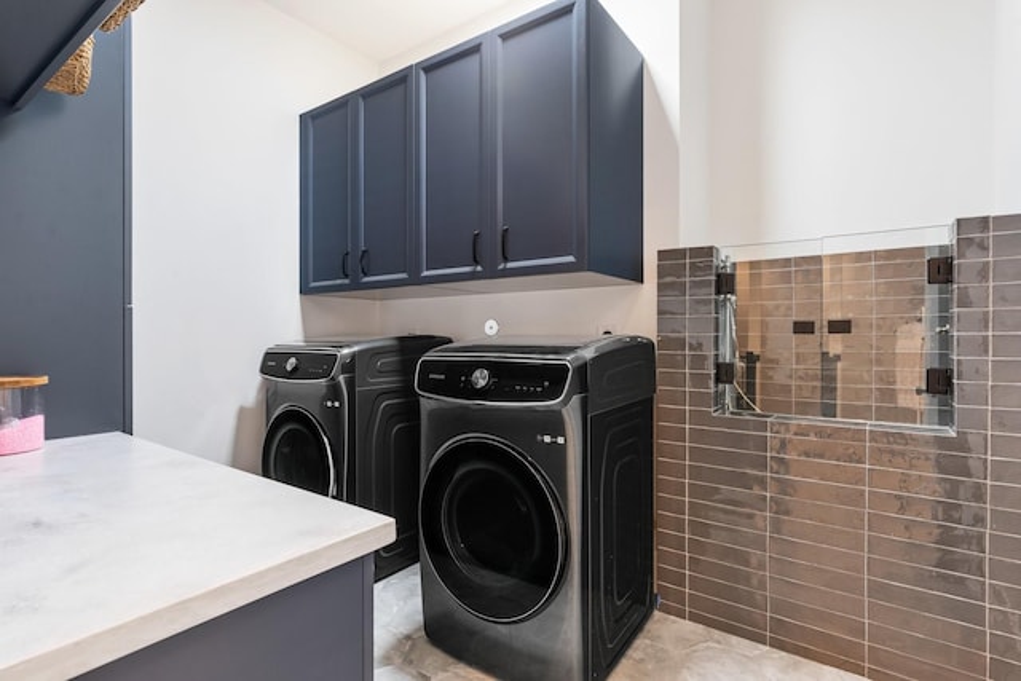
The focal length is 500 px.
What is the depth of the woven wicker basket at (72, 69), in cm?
132.5
